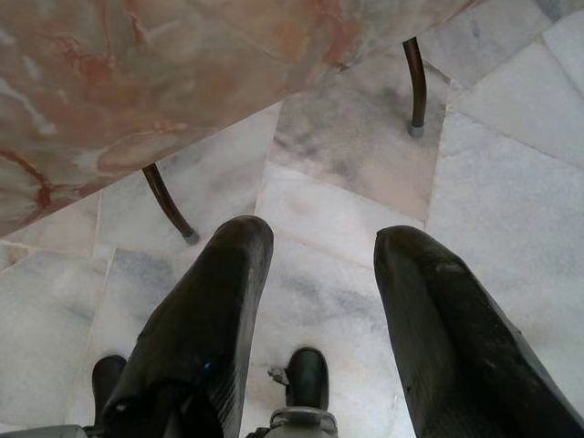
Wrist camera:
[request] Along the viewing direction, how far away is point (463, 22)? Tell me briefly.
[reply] Roughly 756 mm from the viewpoint.
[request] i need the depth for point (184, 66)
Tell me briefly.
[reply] Around 355 mm.
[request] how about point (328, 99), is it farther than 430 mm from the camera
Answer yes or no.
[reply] yes
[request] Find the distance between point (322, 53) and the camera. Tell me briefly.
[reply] That's 434 mm.
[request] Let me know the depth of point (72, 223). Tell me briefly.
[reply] 717 mm, roughly.
